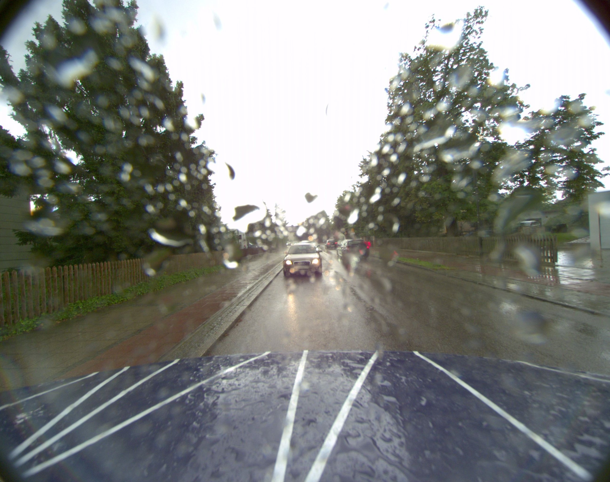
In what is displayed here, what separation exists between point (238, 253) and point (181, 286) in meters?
7.89

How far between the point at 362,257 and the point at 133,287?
37.7 ft

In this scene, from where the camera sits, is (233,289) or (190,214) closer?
(233,289)

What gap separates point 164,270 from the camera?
7.60 meters

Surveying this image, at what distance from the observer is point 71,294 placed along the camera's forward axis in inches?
182

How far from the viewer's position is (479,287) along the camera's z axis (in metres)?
6.59

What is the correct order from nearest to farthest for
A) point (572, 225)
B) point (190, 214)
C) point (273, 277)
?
point (190, 214)
point (273, 277)
point (572, 225)

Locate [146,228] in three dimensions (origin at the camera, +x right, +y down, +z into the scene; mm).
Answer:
(-5175, -475, 6962)

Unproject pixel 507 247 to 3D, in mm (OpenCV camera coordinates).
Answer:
(8746, 173, 9318)

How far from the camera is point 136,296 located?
19.9 ft

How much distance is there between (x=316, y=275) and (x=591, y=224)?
42.2ft

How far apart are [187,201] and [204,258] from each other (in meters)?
3.48

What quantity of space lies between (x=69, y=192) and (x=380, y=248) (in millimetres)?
24058

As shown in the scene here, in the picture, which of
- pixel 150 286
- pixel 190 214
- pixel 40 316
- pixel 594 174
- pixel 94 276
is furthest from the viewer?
pixel 594 174

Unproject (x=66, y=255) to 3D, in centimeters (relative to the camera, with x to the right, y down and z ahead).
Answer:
(-1126, 59, 1007)

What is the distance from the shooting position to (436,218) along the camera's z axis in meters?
14.4

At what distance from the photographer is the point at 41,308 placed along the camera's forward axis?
4456mm

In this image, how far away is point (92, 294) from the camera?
5.34m

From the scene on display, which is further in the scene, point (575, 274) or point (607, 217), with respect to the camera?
point (607, 217)

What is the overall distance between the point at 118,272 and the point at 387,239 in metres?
21.5

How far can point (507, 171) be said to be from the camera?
1402 centimetres

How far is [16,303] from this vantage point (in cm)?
371
